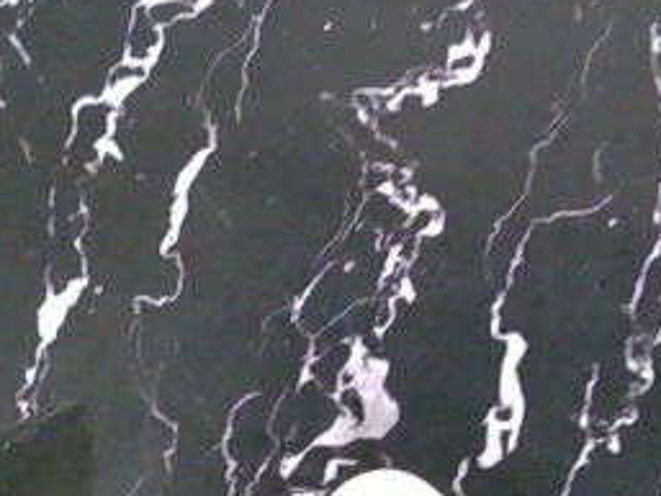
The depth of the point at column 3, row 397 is 39.3 cm.
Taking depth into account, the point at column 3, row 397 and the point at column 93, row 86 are 13.4 cm apart.
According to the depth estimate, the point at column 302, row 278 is 39.7 cm from the camera.
